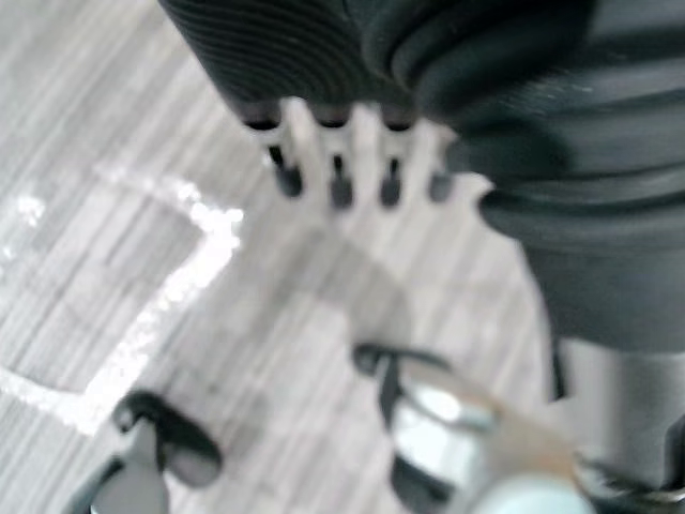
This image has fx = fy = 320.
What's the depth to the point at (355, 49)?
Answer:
64 mm
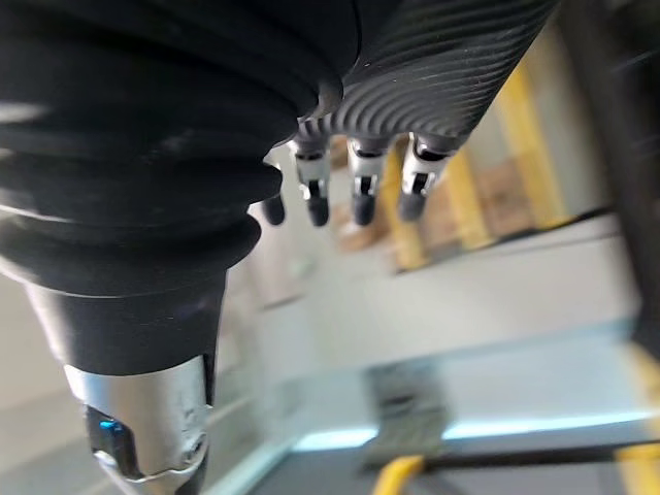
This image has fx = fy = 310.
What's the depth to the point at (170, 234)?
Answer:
67 mm
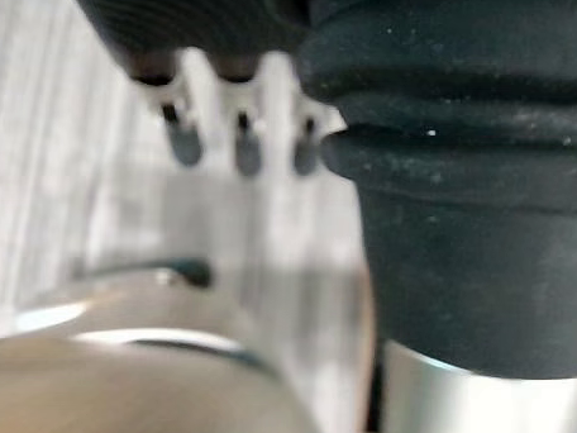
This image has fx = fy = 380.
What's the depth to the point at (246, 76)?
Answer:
122 mm
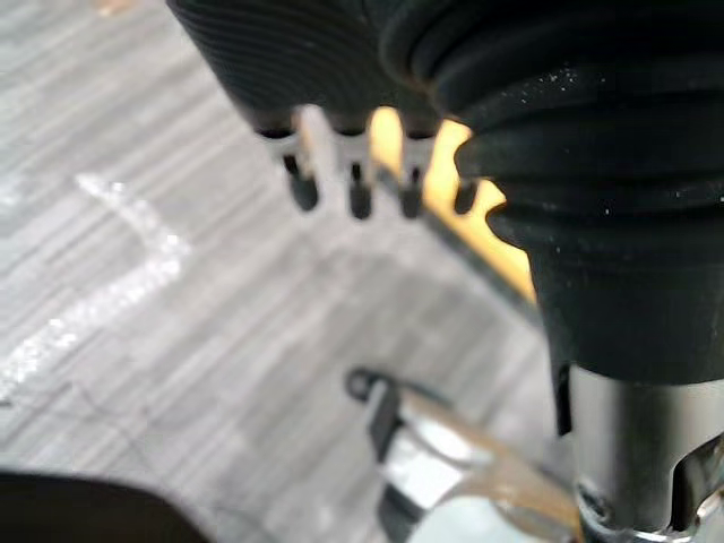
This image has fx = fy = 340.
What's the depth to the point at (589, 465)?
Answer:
75 mm
